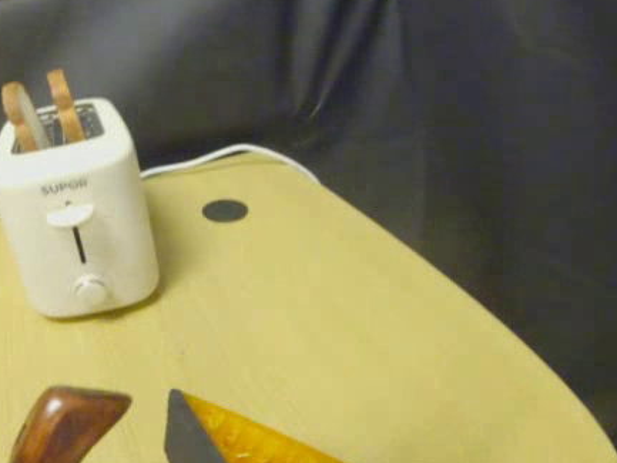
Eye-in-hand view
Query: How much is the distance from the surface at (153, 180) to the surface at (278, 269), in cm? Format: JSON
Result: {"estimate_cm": 28.4}
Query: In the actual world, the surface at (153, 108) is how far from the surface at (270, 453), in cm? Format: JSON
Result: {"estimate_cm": 61.8}
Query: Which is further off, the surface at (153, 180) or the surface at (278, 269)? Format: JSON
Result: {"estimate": "surface at (153, 180)"}
